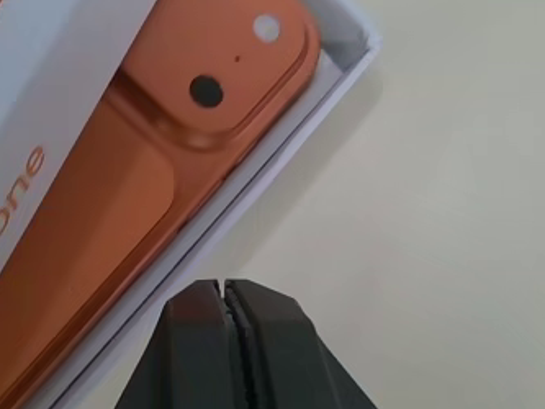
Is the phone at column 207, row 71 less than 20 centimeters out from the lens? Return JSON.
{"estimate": true}
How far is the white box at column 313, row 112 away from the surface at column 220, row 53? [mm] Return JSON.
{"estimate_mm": 32}
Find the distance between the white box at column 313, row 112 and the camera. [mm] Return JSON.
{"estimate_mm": 167}
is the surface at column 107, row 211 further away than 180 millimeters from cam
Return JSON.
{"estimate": false}
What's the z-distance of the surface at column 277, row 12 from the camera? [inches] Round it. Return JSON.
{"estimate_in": 6}
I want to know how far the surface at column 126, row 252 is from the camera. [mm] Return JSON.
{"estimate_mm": 133}
